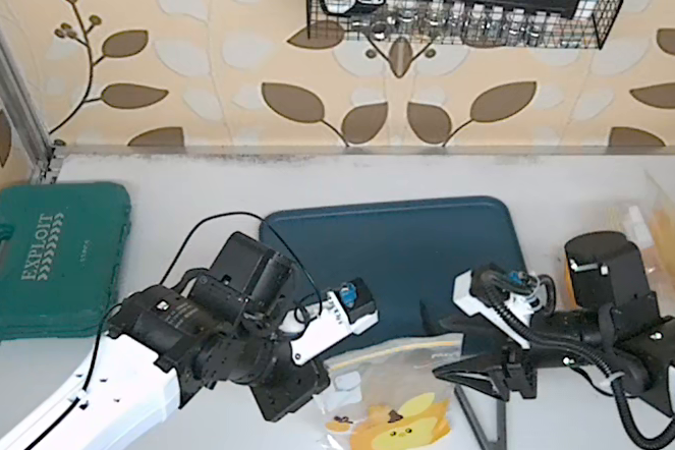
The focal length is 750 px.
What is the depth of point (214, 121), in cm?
122.9
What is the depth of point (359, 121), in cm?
123.0
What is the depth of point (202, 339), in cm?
54.1
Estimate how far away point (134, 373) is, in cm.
51.5
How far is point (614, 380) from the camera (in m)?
0.640
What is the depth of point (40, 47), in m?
1.124
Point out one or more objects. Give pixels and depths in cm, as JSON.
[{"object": "green plastic tool case", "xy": [49, 271], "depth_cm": 102.2}]
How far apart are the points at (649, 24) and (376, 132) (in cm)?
44.3
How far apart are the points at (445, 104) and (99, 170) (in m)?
0.574
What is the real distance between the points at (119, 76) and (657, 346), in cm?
87.7
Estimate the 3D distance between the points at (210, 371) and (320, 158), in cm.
71.2
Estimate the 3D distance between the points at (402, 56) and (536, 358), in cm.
56.2
